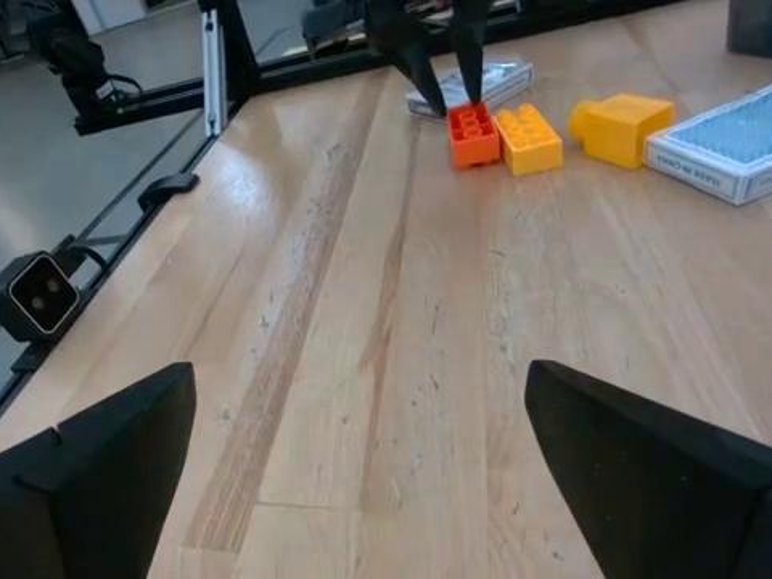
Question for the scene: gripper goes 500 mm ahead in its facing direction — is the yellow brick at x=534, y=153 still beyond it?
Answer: No
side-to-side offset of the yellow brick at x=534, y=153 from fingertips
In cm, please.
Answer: 13.8 cm to the right
